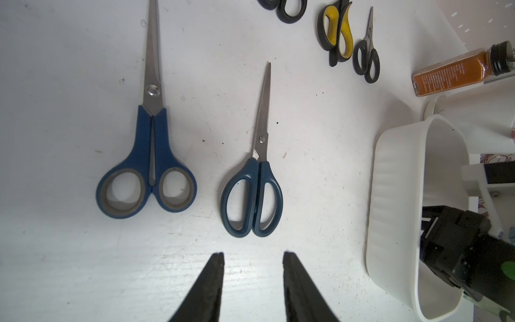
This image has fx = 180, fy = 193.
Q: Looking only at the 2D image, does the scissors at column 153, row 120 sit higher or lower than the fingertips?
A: Higher.
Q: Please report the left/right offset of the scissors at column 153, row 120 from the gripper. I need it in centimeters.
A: Left 8.1 cm.
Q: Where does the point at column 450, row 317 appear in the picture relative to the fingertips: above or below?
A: Below.
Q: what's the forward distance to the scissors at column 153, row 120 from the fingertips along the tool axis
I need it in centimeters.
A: About 7.8 cm.
